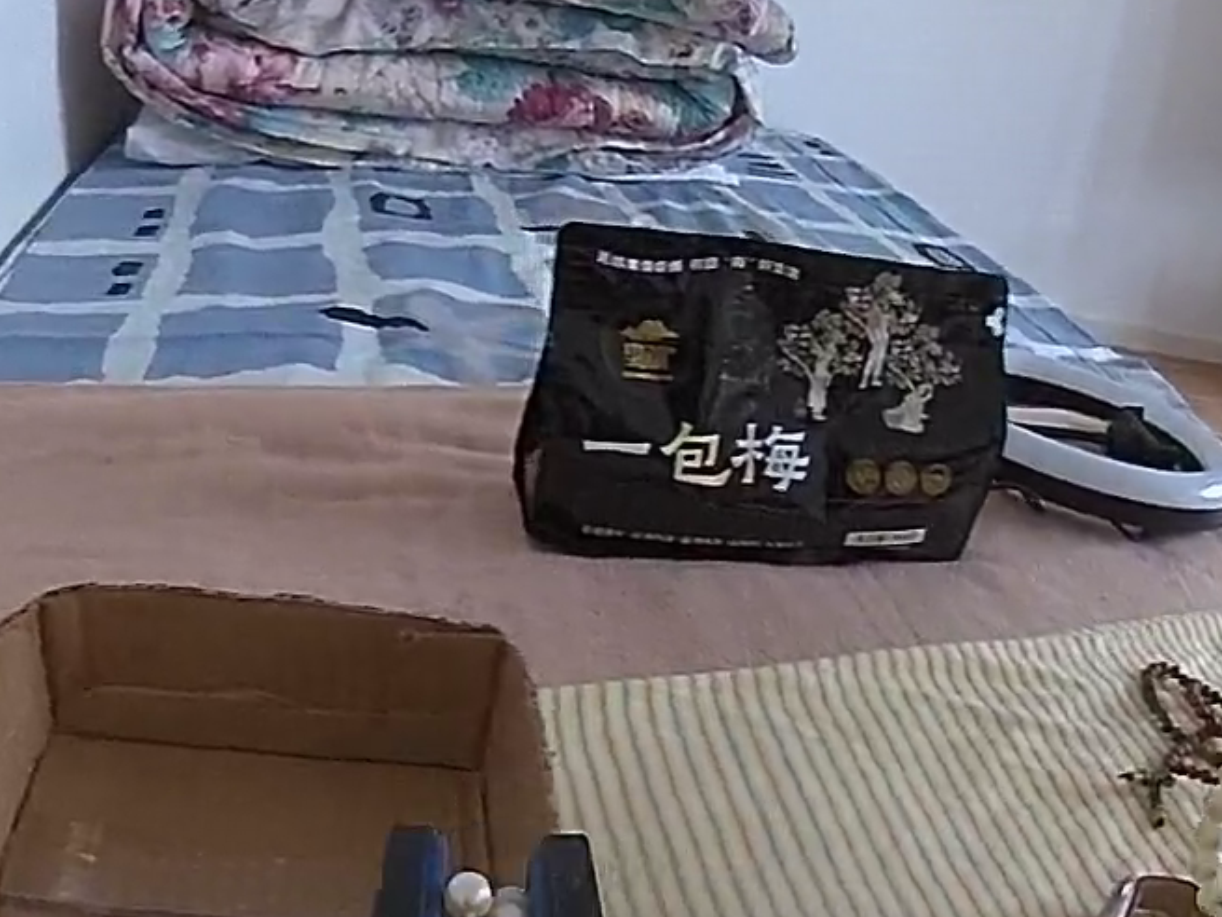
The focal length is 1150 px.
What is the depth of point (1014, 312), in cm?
101.3
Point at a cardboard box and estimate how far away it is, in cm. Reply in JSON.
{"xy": [155, 798], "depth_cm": 36.3}
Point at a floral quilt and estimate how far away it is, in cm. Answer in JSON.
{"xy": [496, 25], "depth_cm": 111.7}
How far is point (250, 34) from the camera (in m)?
1.074
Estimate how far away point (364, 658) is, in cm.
37.4
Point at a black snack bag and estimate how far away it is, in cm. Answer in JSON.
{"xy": [725, 394], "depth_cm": 51.4}
